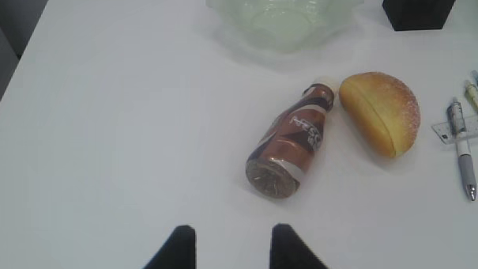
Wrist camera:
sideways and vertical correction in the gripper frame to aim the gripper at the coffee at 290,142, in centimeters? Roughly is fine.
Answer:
Move 6 centimetres right and 6 centimetres down.
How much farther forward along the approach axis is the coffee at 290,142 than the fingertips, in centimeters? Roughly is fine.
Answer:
The coffee at 290,142: 26 centimetres.
